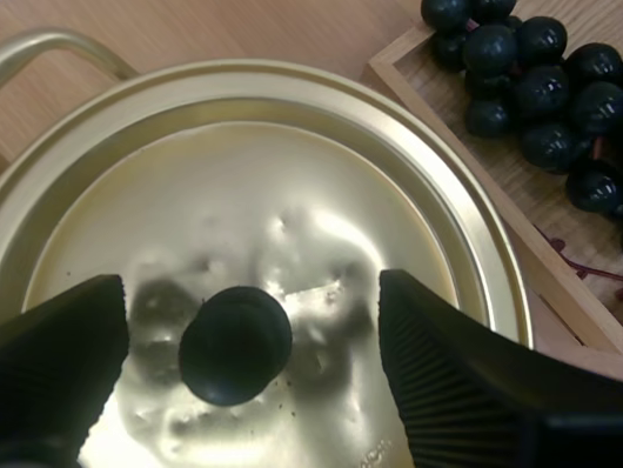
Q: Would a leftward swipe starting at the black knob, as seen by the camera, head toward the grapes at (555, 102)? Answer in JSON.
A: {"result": "no"}
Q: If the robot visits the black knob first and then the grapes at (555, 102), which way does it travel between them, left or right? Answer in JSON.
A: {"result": "right"}
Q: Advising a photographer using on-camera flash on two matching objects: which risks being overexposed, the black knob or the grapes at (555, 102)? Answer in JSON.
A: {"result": "the black knob"}
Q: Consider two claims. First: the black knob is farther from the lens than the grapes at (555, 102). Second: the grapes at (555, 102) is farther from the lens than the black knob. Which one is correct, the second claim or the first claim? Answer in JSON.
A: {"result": "the second claim"}
